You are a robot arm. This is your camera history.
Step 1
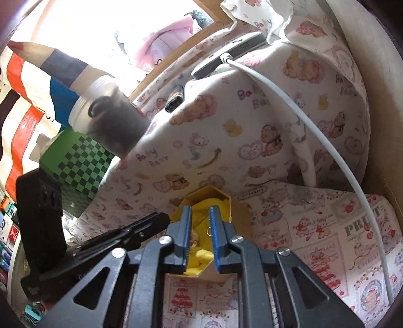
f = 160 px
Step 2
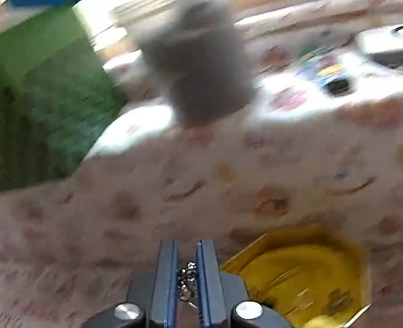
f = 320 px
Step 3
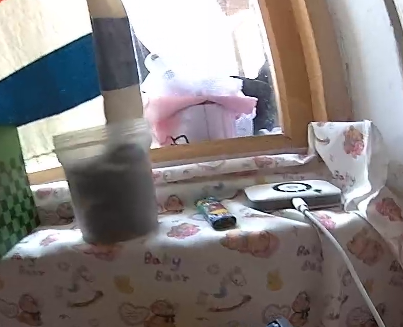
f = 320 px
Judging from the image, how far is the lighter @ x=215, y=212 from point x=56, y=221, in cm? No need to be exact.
20

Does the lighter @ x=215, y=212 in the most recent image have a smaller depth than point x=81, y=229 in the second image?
yes

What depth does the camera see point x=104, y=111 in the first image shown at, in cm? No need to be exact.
16

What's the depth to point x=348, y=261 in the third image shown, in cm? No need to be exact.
20

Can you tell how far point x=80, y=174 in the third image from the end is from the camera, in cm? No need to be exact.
22

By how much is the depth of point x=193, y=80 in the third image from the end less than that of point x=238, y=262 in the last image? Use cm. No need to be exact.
8

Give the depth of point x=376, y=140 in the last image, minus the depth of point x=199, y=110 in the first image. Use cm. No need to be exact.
15

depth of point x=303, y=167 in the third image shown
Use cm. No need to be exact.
37

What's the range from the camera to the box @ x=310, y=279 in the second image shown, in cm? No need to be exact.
23

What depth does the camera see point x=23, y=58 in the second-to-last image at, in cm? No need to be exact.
21

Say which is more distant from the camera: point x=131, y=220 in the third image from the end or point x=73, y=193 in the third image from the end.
point x=131, y=220 in the third image from the end

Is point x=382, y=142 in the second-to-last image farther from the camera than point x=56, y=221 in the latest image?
no

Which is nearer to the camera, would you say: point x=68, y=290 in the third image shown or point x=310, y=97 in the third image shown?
point x=68, y=290 in the third image shown

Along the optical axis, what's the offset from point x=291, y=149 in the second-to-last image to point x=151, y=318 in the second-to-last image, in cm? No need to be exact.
-13

